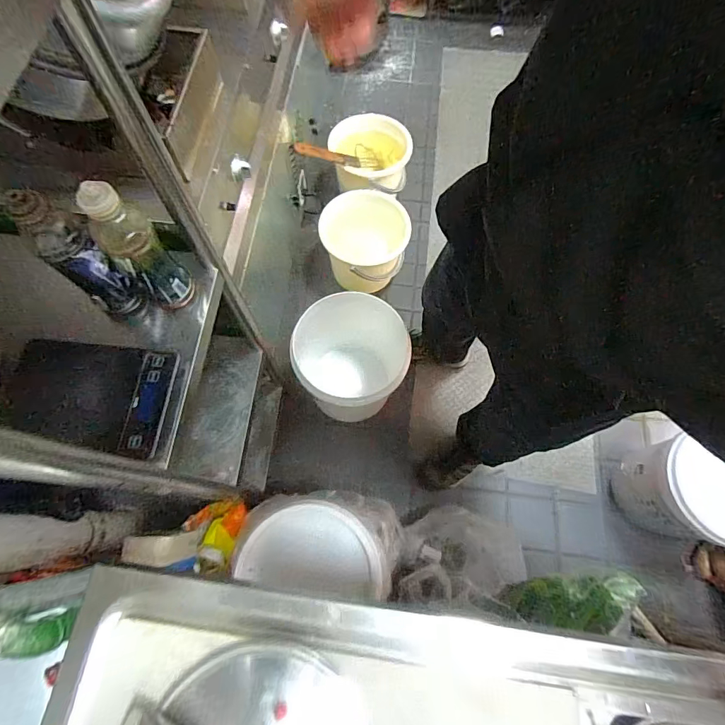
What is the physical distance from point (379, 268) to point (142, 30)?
2.840ft

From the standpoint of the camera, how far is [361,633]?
0.487 metres

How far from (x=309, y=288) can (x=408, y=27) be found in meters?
1.454

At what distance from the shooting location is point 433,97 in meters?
1.882

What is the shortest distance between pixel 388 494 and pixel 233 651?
2.730 ft

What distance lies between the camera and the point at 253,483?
114.7 centimetres

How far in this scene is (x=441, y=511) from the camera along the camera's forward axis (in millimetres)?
1191

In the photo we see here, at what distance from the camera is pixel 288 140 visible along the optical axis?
3.973 feet

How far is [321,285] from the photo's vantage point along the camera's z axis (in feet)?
4.958

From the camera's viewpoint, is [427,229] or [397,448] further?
[427,229]

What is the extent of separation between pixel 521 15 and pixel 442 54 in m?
0.411

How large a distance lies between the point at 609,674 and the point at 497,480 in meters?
0.830

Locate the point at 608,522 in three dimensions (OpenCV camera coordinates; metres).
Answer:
(0.723, 0.471, 1.215)

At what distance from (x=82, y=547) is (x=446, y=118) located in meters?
1.906

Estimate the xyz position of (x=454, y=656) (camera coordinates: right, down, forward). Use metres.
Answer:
(0.108, 0.343, 0.482)

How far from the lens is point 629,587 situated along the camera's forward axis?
75.7cm

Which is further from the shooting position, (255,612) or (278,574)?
(278,574)

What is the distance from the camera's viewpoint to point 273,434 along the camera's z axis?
123.1cm

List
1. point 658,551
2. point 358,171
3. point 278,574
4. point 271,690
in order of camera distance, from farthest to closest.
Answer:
point 358,171 → point 658,551 → point 278,574 → point 271,690

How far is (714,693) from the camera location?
1.536 ft

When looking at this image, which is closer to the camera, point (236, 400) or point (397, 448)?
point (236, 400)

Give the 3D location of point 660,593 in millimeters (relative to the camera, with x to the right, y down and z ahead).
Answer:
(798, 618, 1109)

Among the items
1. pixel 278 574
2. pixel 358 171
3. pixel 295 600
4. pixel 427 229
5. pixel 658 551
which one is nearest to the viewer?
pixel 295 600
